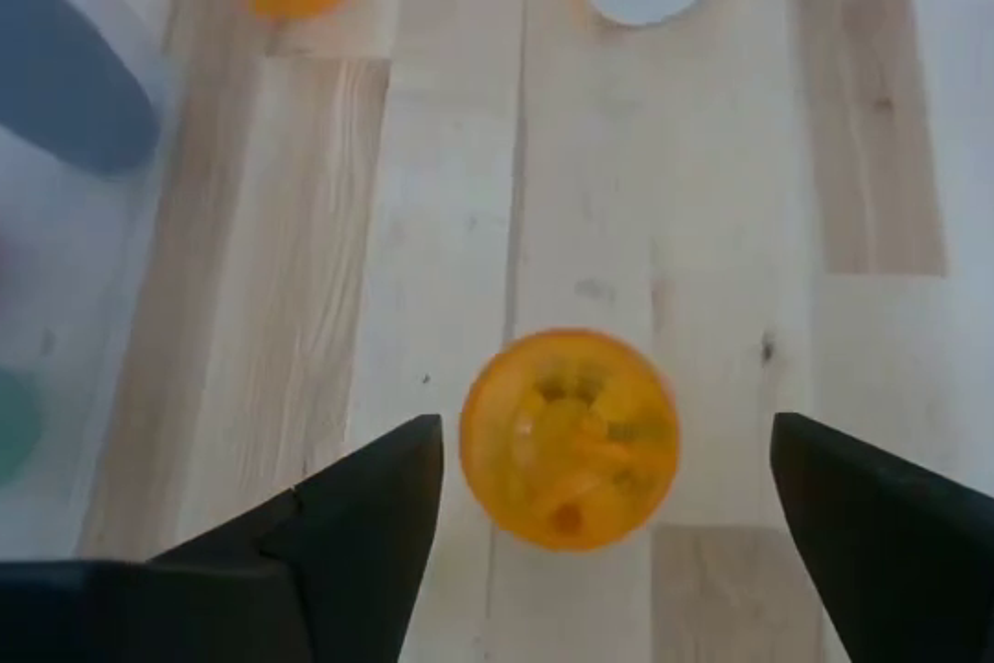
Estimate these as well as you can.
Query: To grab the green roll, do I steer left or right?
Result: The green roll? left.
Query: If we only count the gripper's forward direction, how far is the green roll from the fingertips? A rough figure will do.
Result: I'd say 62mm.
